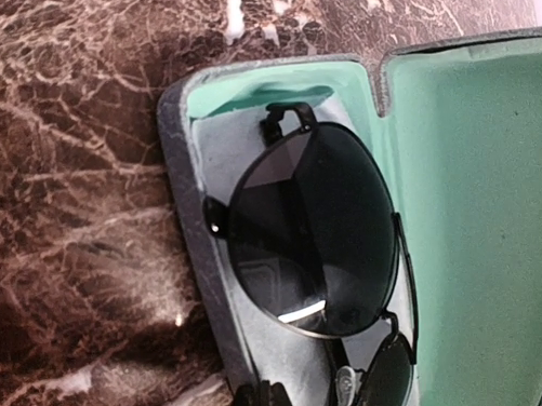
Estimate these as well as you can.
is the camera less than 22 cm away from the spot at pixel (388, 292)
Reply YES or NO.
YES
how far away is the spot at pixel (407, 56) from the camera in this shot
10.5 cm
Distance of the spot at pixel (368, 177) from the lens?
10.9 cm
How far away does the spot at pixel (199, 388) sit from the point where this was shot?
9.8 cm
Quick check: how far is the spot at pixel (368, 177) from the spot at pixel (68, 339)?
9.2 cm
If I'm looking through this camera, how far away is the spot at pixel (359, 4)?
13.2 cm
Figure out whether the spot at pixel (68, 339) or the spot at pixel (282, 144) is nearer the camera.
The spot at pixel (68, 339)
